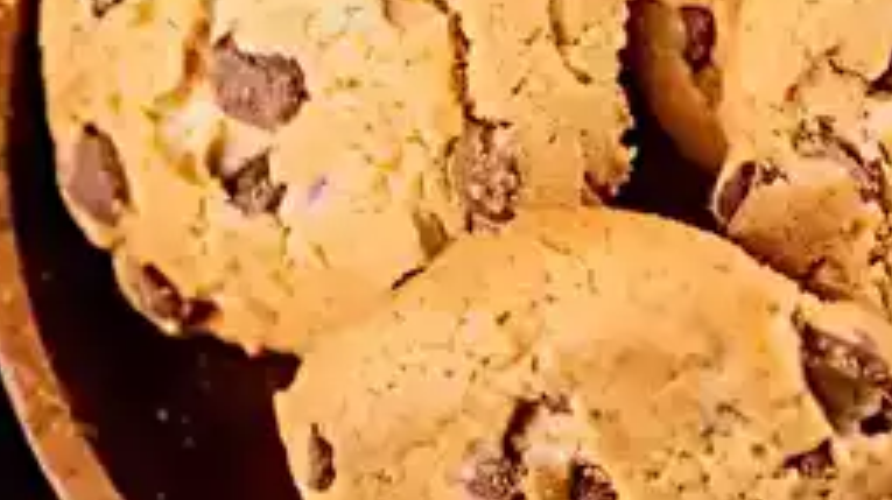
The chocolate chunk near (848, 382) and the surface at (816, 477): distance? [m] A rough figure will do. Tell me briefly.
Best guess: 0.01 metres.
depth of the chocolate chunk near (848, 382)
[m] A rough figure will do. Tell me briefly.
About 0.37 metres.
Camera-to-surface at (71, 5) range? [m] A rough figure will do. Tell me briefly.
It's about 0.40 metres away.
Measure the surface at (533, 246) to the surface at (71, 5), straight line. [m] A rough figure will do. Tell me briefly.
Approximately 0.06 metres.
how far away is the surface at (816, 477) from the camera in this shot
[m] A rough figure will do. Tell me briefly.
About 0.38 metres.
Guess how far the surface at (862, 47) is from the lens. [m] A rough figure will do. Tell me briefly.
Roughly 0.39 metres.
